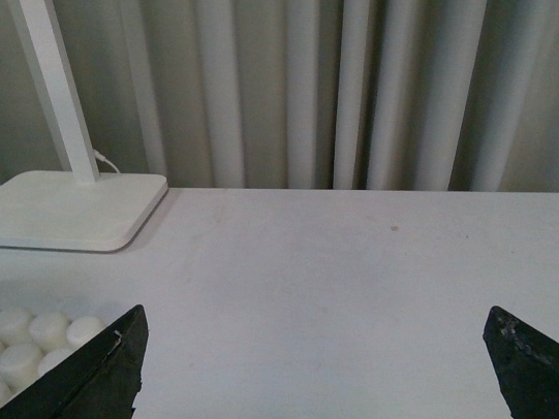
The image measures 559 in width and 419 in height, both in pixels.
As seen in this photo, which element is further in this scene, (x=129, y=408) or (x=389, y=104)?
(x=389, y=104)

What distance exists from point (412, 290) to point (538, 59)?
0.313 metres

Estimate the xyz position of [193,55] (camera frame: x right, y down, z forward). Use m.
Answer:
(-0.108, -0.194, 0.520)

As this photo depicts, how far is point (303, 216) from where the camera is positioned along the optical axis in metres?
0.481

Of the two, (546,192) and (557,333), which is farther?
(546,192)

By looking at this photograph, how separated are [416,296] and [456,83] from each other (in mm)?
261

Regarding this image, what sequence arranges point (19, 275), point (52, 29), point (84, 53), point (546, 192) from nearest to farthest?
1. point (19, 275)
2. point (52, 29)
3. point (84, 53)
4. point (546, 192)

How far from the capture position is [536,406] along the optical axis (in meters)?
0.081

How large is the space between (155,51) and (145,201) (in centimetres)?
19.2

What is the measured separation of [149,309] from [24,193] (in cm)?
27.4

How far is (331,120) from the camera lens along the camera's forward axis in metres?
0.543

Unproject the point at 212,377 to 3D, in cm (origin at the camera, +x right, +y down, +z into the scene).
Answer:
(-4.7, 11.7, 28.2)

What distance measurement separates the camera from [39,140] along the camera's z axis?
23.19 inches

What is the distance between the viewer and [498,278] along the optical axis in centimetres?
37.4

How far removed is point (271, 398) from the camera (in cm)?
26.6

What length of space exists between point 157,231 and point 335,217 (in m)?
0.202

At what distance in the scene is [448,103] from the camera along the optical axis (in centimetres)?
48.3

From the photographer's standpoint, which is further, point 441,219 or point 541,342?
point 441,219

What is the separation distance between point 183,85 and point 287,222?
234 millimetres

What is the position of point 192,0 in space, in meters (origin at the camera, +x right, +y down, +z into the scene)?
(-0.102, -0.245, 0.487)

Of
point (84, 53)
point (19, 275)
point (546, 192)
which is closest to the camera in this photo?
point (19, 275)

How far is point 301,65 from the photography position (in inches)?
19.54

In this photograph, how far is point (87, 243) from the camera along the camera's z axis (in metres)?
0.406
